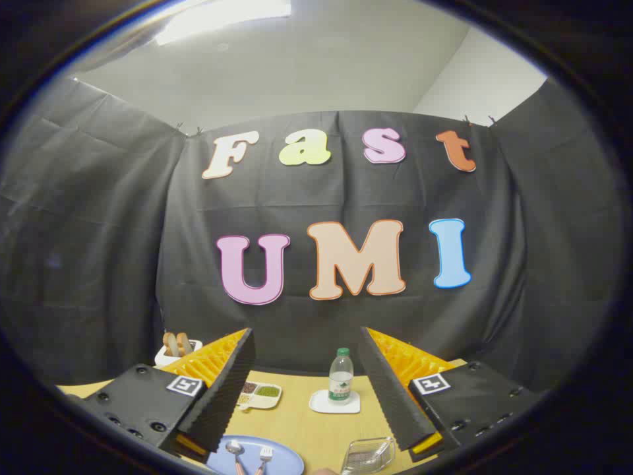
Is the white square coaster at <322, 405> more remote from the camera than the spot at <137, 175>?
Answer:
no
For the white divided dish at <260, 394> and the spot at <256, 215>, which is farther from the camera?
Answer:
the spot at <256, 215>
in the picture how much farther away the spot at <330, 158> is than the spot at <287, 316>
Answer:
around 14.3 cm
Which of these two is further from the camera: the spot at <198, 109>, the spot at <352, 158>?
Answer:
the spot at <198, 109>
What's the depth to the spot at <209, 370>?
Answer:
around 7.6 cm
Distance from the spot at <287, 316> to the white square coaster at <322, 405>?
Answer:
around 39.9 cm
